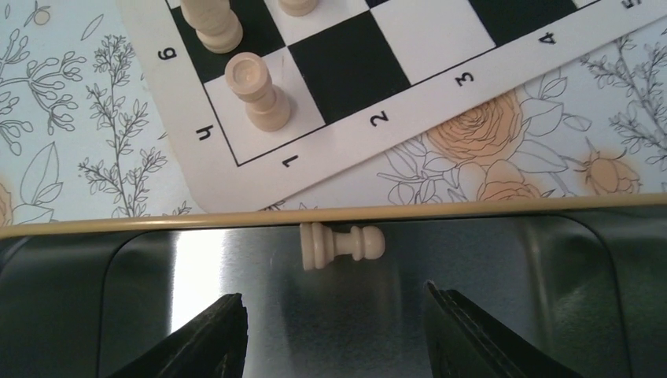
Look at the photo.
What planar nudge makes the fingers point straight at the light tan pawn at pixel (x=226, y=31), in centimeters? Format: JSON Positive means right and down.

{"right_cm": -4.5, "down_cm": -7.2}

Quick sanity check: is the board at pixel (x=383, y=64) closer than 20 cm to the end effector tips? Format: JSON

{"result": true}

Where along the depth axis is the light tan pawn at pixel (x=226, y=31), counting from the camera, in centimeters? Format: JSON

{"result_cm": 12.8}

